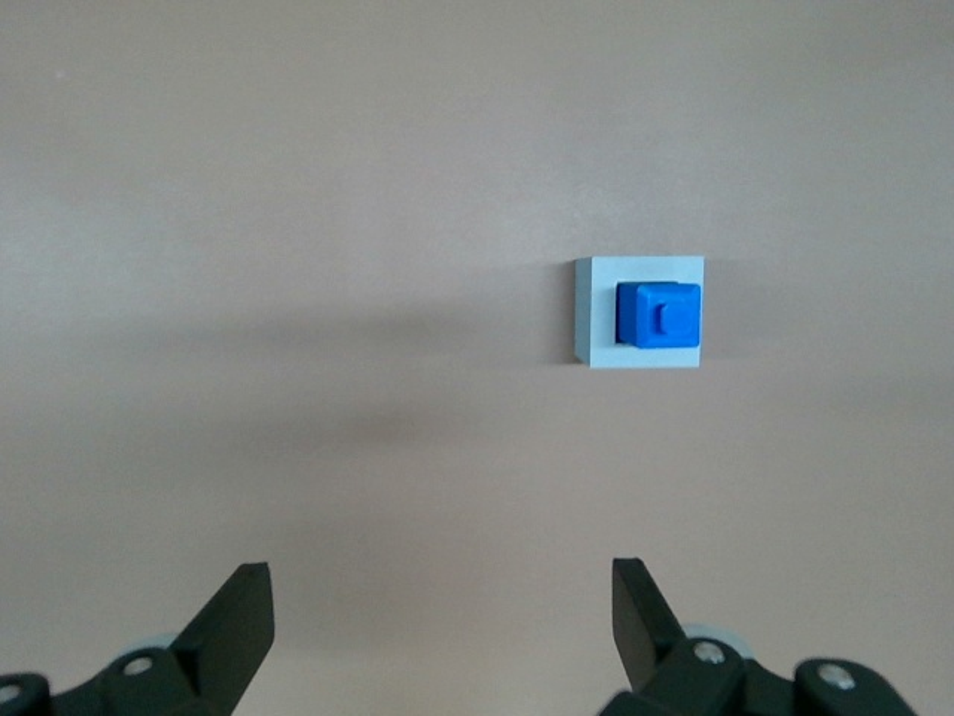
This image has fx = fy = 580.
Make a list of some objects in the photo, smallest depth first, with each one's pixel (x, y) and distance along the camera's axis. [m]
1. blue block: [656, 315]; 0.405 m
2. light blue square block: [596, 278]; 0.461 m

